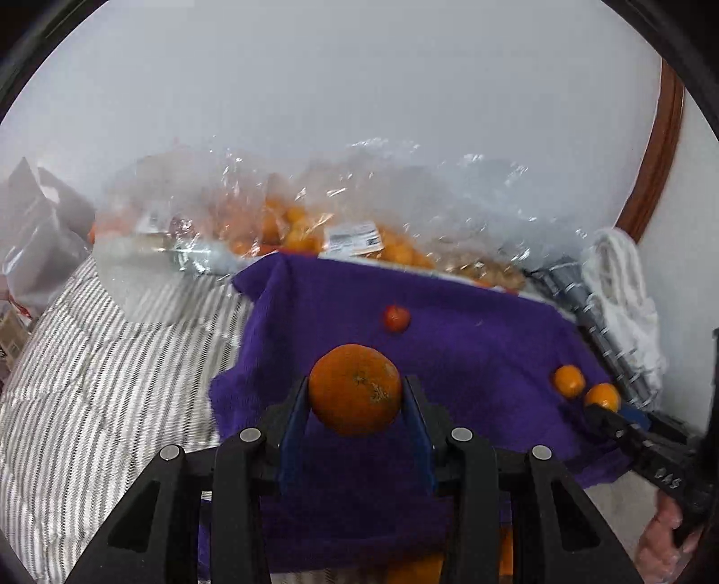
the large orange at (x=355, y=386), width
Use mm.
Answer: roughly 38 millimetres
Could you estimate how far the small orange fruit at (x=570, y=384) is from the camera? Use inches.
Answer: I'd say 7.7 inches.
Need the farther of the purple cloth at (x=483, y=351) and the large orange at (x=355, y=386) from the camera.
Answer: The purple cloth, it's more distant.
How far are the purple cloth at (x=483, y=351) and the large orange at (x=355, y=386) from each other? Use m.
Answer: About 0.174 metres apart.
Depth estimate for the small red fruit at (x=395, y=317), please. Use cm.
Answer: Close to 21.8 centimetres.
